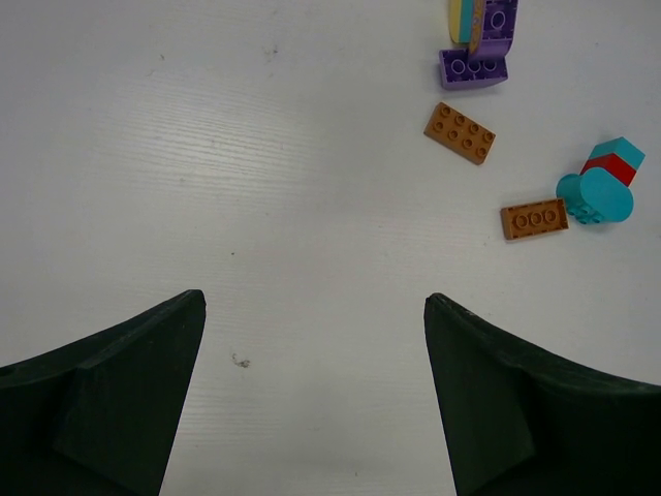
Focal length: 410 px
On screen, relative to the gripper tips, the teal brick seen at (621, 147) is higher.
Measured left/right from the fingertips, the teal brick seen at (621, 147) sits 29 centimeters right.
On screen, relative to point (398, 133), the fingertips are lower.
